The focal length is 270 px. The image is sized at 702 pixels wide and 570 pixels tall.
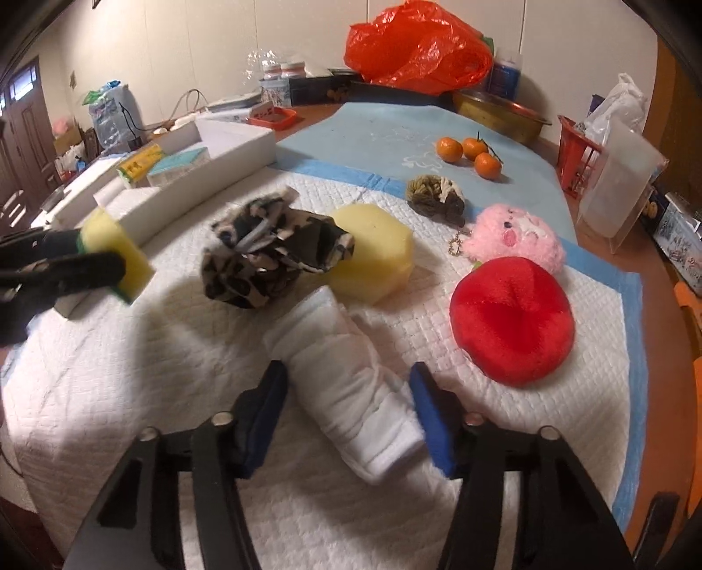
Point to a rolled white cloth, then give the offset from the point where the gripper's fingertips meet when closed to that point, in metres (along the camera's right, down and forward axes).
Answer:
(351,386), offset (0.000, 0.001, -0.020)

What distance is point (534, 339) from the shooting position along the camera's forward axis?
10.1cm

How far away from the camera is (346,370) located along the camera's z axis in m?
0.111

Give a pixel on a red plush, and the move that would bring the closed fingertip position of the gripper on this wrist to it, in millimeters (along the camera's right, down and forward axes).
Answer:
(510, 320), offset (72, -25, -23)

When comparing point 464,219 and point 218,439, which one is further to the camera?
point 464,219

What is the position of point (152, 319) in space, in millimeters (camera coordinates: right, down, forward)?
(-140, 17, 155)

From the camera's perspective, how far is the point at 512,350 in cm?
10.4

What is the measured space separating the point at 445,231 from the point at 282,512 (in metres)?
0.220

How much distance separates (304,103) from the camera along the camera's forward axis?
45.5cm

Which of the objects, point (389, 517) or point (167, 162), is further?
point (167, 162)

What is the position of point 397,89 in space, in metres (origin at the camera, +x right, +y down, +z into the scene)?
(0.086, -0.363, 0.367)

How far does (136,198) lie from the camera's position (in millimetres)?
226

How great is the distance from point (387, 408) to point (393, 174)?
0.784 feet

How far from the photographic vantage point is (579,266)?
7.18 inches

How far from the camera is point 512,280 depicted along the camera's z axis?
0.112 meters

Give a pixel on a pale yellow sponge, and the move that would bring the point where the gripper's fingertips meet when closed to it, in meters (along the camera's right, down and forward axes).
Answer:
[381, 250], offset (0.017, -0.061, 0.017)

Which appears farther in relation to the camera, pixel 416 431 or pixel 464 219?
pixel 464 219

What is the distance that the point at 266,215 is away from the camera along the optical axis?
0.114m

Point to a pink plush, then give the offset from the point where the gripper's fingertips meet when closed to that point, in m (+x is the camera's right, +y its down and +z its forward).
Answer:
[521, 237], offset (0.112, -0.075, 0.018)

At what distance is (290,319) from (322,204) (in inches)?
5.35

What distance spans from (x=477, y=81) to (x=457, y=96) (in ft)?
0.155
